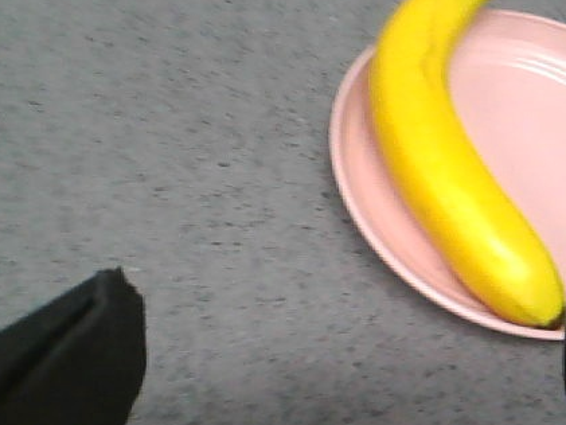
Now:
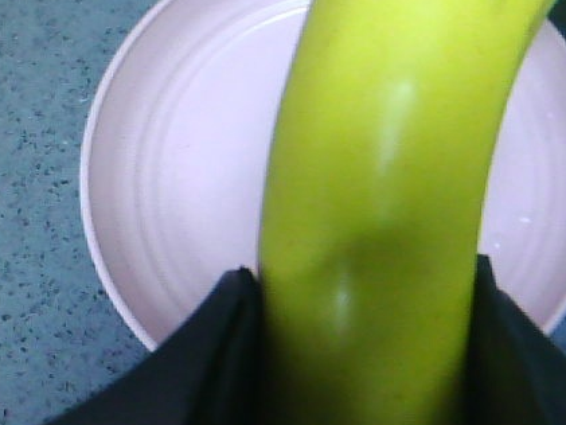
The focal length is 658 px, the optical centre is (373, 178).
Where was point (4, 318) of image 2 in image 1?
[229, 223]
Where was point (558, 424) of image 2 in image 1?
on the gripper
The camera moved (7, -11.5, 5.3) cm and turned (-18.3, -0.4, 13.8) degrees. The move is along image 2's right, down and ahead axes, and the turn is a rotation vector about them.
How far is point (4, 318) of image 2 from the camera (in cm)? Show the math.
In image 1: (229, 223)
Lens distortion: small
With the camera's turn undone = (229, 223) rotated by (18.3, 0.4, -13.8) degrees = (220, 45)
Parallax in y = 45 − 318 = -273 px
Pixels from centre = 45 − 178 = -133 px
Depth = (focal length × move down − pixels from centre × move ahead) ÷ parallax = (658 × (-11.5) − (-133) × 5.3) ÷ (-273) = (-7567 − (-704.9)) ÷ (-273) = -6862.1 ÷ (-273) = 25.1 cm
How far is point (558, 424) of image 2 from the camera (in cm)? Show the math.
In image 1: it moves with the camera, so can't triangulate
Depth by eye ≈ 7.7 cm
